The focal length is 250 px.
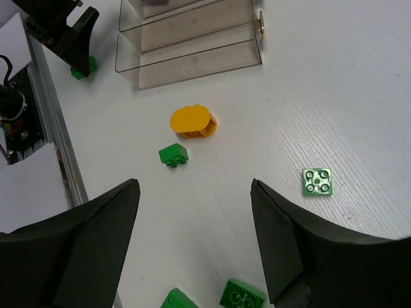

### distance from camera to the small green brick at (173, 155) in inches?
14in

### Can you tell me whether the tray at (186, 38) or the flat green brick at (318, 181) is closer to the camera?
The flat green brick

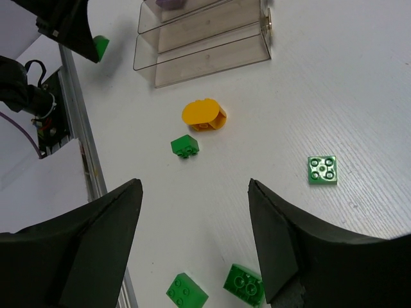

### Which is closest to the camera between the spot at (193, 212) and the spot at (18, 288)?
The spot at (18, 288)

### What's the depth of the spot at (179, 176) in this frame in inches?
16in

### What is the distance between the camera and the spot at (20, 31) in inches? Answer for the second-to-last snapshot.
25in

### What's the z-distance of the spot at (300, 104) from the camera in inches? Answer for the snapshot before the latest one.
14in

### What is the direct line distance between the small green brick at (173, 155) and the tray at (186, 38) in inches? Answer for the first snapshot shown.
9in

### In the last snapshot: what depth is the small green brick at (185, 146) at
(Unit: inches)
15in

